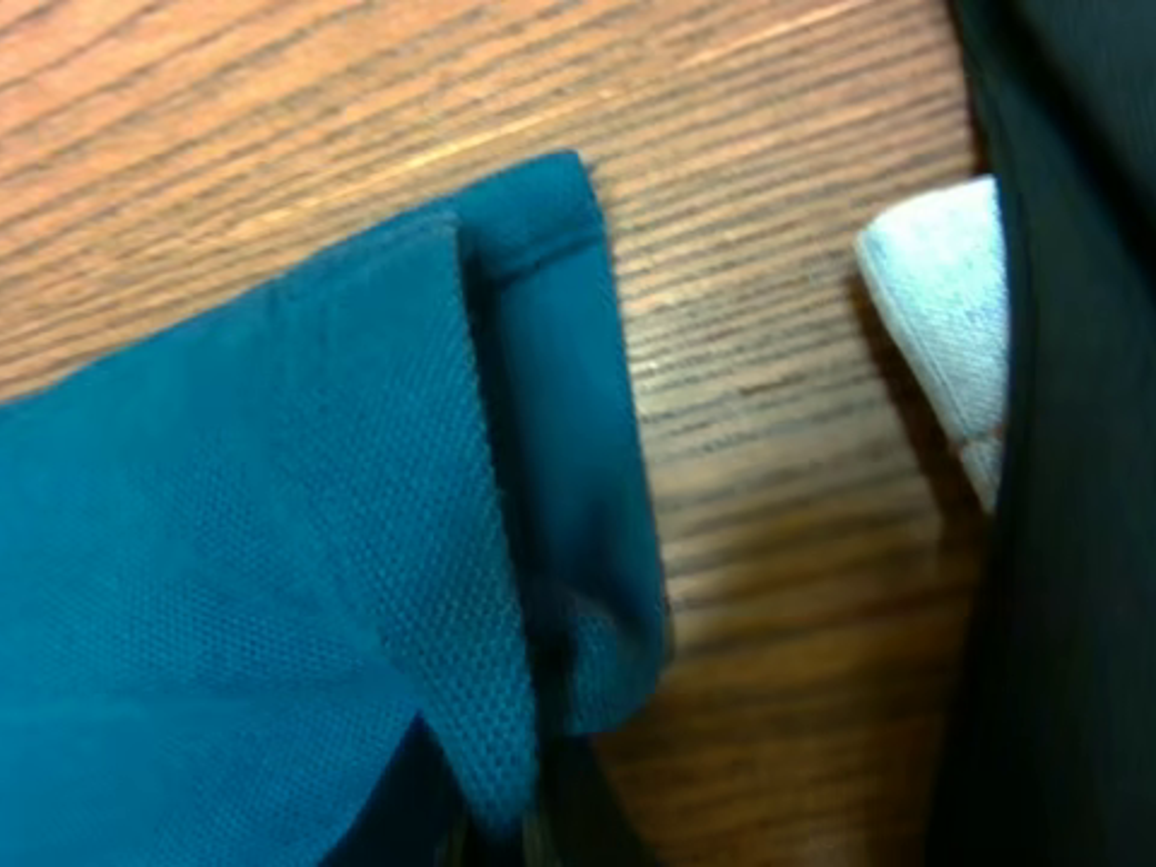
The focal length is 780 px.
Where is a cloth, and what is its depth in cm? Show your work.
Position in the image: (930, 244)
Edge pixels: (923, 194), (961, 461)
Span in the image = √((961 − 923)² + (461 − 194)²) = 270 px
Physical span ≈ 3.1 cm
Depth = focal length × physical span ÷ span in the image = 780 × 3.1 ÷ 270 = 9.0 cm
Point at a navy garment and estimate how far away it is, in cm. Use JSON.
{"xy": [119, 610], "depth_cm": 11.2}
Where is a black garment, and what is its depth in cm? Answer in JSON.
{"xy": [1109, 747], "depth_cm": 6.8}
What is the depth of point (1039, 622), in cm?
7.2
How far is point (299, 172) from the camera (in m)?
0.12
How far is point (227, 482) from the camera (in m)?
0.11
